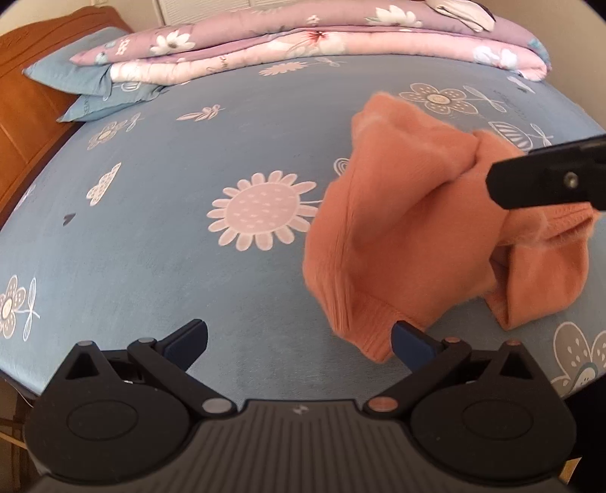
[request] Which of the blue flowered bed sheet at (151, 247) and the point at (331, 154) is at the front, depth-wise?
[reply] The blue flowered bed sheet at (151, 247).
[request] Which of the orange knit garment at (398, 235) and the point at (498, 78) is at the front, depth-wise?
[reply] The orange knit garment at (398, 235).
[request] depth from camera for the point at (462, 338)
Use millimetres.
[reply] 231 mm.
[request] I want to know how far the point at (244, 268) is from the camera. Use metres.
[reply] 0.312 m.
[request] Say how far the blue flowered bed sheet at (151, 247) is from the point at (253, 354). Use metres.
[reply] 0.215 m.
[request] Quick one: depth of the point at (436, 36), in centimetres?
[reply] 64.2 cm.
